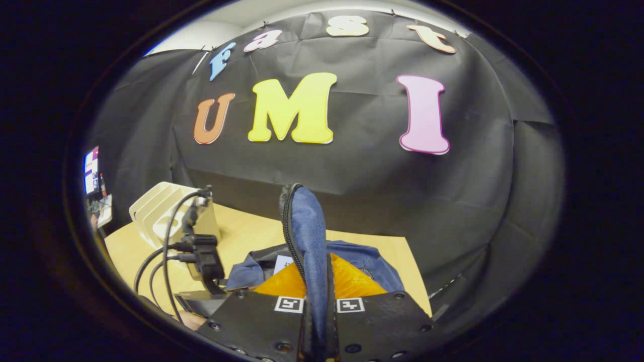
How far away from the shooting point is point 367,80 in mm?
401

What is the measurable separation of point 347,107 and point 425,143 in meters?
0.27

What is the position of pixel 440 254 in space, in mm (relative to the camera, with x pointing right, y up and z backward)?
(471, -255, -473)

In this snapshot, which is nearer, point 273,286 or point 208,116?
point 273,286

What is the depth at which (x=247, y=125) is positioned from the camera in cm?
58.7

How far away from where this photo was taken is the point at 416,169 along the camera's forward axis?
429 millimetres

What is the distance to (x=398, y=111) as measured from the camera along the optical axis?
1.287 ft

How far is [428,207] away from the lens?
0.46 metres

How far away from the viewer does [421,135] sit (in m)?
0.38

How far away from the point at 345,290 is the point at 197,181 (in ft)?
3.22

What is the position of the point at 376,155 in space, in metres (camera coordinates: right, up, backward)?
(0.172, 0.137, -0.461)

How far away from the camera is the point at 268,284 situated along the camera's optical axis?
3.53 inches

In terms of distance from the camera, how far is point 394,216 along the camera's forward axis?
517 mm

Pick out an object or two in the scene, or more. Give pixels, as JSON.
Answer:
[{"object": "cream bookshelf", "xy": [165, 210]}]

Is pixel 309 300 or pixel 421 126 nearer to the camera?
pixel 309 300

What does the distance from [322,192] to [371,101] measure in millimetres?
375

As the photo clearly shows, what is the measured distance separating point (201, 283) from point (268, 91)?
76.9 centimetres
